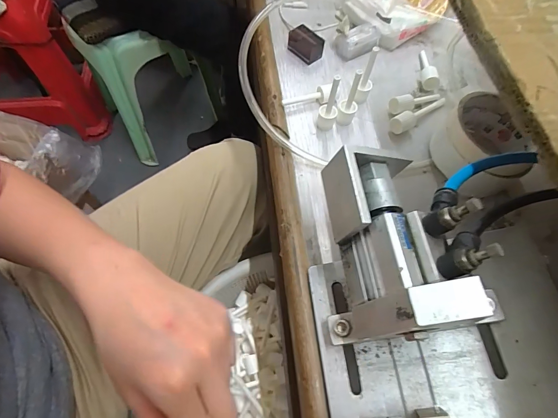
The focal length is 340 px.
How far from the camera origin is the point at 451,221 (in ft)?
0.628

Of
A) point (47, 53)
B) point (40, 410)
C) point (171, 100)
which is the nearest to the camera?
point (40, 410)

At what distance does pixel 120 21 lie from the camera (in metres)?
0.789

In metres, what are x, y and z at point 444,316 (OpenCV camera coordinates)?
(0.084, 0.055, 0.171)

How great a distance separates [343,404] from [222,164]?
275 mm

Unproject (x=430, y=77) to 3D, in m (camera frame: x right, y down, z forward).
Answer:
(0.171, -0.148, 0.378)

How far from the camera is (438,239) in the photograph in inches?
8.09

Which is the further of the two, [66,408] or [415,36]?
[415,36]

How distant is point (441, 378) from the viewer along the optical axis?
21.8 cm

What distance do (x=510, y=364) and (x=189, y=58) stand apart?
142.7cm

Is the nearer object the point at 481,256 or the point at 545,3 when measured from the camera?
the point at 481,256

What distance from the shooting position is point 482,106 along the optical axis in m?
0.333

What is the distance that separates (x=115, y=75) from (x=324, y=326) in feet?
3.018

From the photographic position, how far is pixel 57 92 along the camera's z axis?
1.051 m

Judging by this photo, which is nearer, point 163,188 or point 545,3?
point 545,3

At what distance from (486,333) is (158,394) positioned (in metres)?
0.205

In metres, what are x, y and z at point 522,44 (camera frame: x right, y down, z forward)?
(0.153, -0.103, 0.211)

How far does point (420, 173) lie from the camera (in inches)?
13.31

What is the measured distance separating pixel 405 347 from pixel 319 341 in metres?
0.060

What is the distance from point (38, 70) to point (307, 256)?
42.76 inches

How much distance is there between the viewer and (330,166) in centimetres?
25.3

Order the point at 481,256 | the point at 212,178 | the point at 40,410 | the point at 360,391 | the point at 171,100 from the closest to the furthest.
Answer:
1. the point at 481,256
2. the point at 360,391
3. the point at 40,410
4. the point at 212,178
5. the point at 171,100

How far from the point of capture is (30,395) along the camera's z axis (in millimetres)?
282
